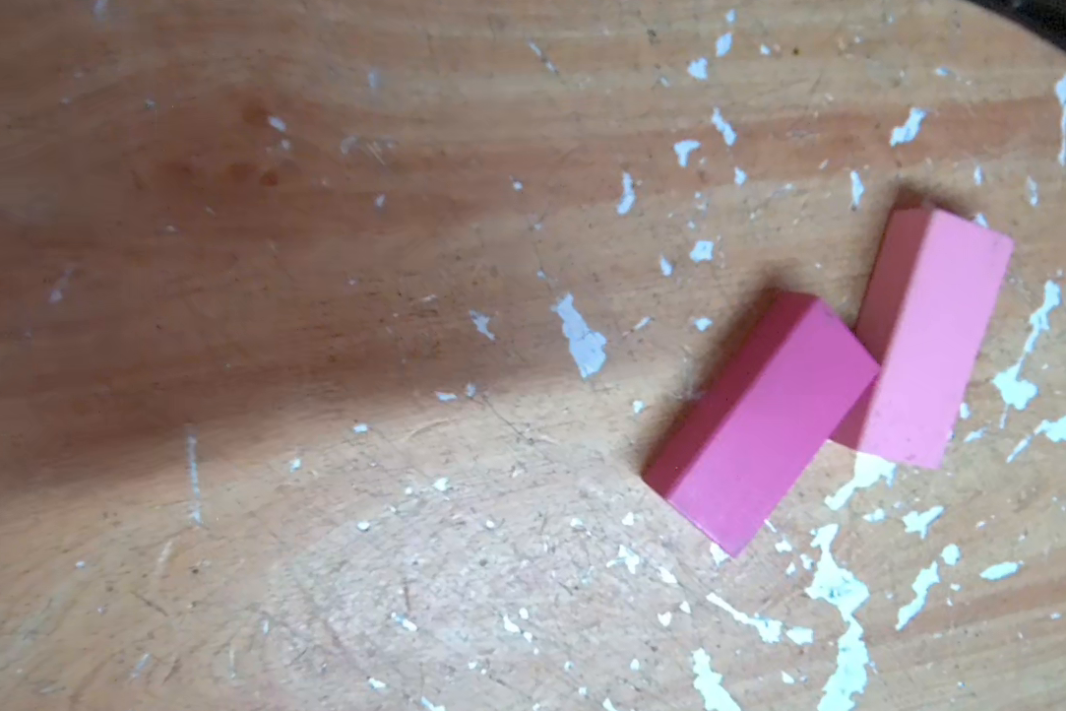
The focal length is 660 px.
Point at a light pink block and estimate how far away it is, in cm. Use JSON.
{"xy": [925, 340], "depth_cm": 17.1}
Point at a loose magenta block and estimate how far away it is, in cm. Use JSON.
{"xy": [762, 421], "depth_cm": 16.4}
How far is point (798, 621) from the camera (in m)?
0.200
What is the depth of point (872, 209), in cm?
17.5
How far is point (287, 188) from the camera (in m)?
0.137
